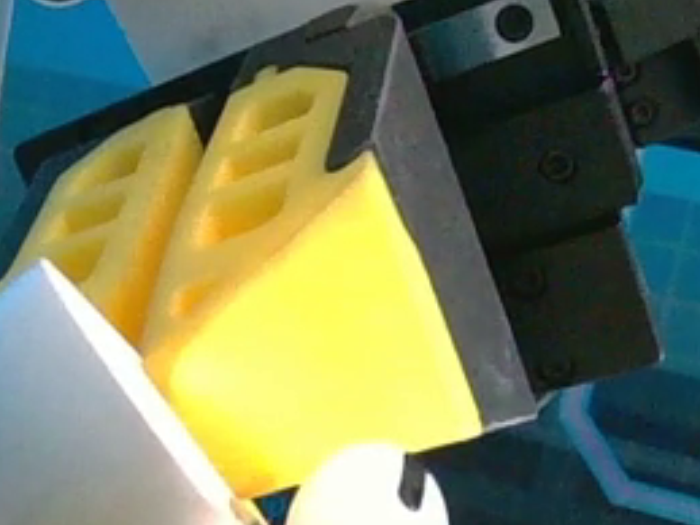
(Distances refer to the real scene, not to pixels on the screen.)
- range the spot at pixel column 517, row 1 to the spot at pixel column 625, row 309: 5.1 centimeters.
- depth separation the spot at pixel column 268, row 382 to the spot at pixel column 690, row 472: 58.3 centimeters.
- the spot at pixel column 255, row 23 depth value: 18.3 centimeters.
